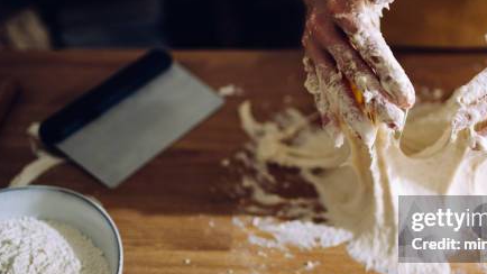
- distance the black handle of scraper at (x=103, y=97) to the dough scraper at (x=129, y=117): 0.028 m.
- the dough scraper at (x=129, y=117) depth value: 0.676 m.
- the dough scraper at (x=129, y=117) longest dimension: 0.145 m.
